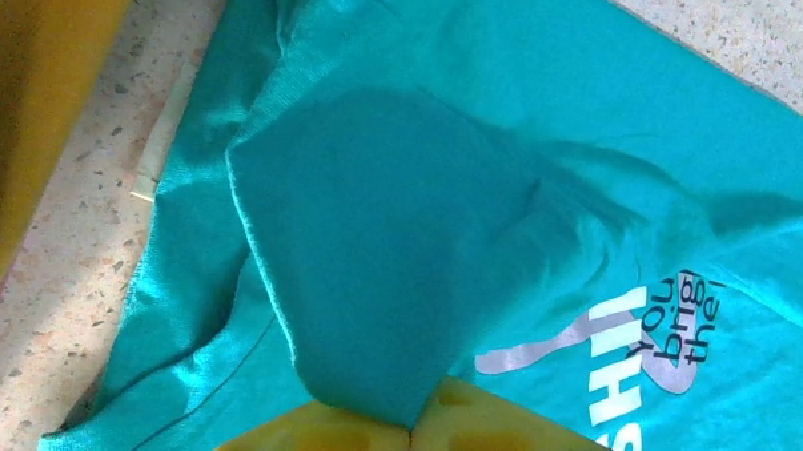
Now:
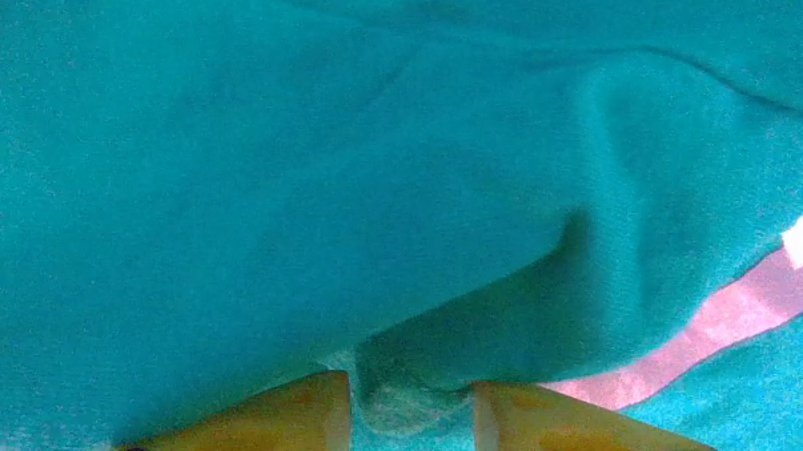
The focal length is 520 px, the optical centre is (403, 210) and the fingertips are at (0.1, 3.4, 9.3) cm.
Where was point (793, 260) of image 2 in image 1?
[589, 317]
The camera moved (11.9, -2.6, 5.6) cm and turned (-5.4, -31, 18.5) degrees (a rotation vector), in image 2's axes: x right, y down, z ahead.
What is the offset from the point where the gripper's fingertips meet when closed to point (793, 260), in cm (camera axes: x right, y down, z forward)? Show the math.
In image 1: (589, 317)
Lens distortion: small
Without the rotation = (589, 317) rotated by (5.4, 31, -18.5) degrees = (1061, 150)
Shift in x = 1061 - 793 = 268 px
Pixels from centre = 1061 - 403 = 658 px
Depth = (focal length * move right - pixels from centre * move ahead) / shift = (520 * 11.9 - 658 * 5.6) / 268 = (6188 - 3684.8) / 268 = 2503.2 / 268 = 9.3 cm
Right of the camera = (x - centre x) * depth / focal length = (793 - 403) * 9.3 / 520 = 7.0 cm
Down from the camera = (y - centre y) * depth / focal length = (260 - 210) * 9.3 / 520 = 0.9 cm
Offset = (right, down, depth) - fingertips = (7.0, 0.9, 9.3) - (0.1, 3.4, 9.3) = (6.9, -2.5, 0.0) cm
Between the fingers? no
